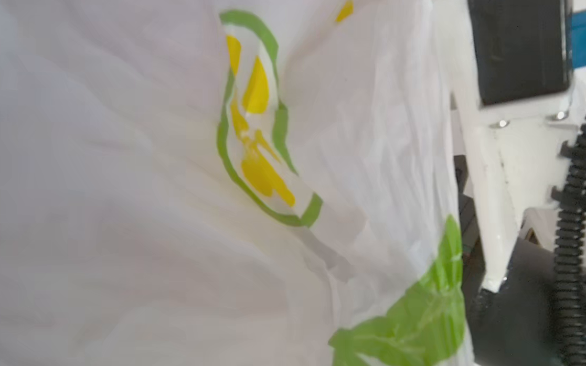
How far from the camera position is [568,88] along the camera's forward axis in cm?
8.5

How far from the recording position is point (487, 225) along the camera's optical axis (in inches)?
4.36

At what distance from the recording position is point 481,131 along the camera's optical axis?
101 mm

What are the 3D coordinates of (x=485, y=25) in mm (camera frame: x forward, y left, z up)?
(93, -53, 41)

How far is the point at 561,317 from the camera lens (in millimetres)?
106

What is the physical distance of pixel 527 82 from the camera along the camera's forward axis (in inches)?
3.54

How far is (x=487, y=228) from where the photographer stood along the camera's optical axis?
11.1 cm

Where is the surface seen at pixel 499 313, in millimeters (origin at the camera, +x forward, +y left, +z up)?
(119, -80, -47)

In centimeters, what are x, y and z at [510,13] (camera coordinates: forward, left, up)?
(8.9, -5.8, 4.3)

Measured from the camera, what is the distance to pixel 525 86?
90mm

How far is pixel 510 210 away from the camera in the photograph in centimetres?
11.4

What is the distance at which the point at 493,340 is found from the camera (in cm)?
12.1

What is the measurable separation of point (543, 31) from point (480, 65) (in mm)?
17

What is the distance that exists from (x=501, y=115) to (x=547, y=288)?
0.069 m
